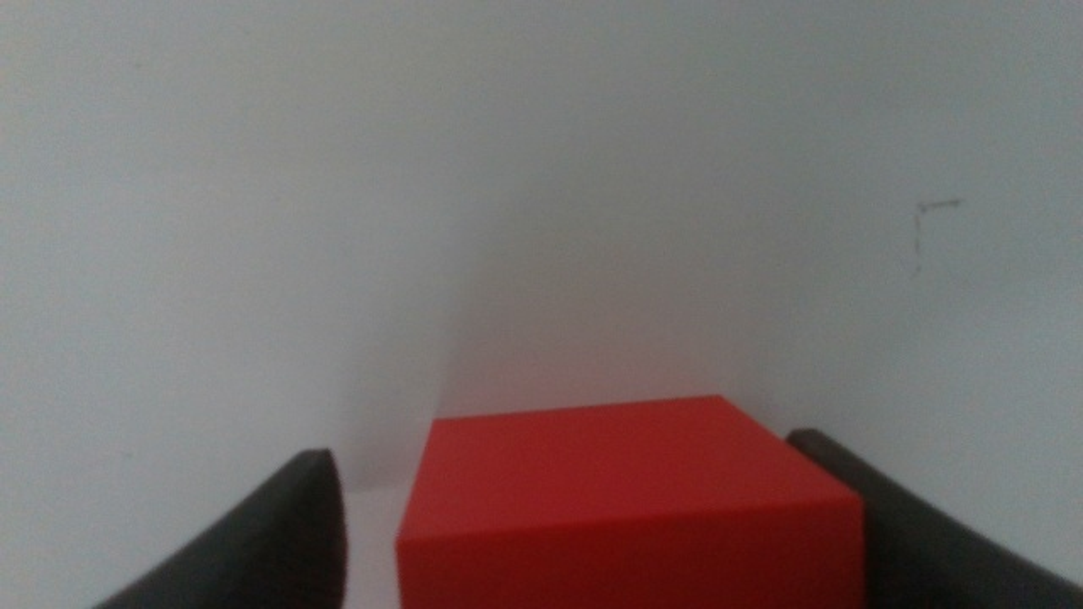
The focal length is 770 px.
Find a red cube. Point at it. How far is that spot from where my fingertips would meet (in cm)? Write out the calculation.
Where the fingertips would meet: pixel (566, 504), depth ~ 11.9 cm
Red cube: pixel (625, 498), depth ~ 9.7 cm
Ahead = object depth - fingertip depth = 9.7 - 11.9 = -2.2 cm
Right of the fingertips ~ 0.7 cm
Down from the fingertips ~ -0.7 cm
Straight-line distance = sqrt(ahead**2 + right**2 + down**2) = sqrt((-2.2)**2 + 0.7**2 + (-0.7)**2) = 2.4 cm
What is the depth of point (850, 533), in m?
0.09
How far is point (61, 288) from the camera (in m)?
0.14
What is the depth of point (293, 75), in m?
0.14
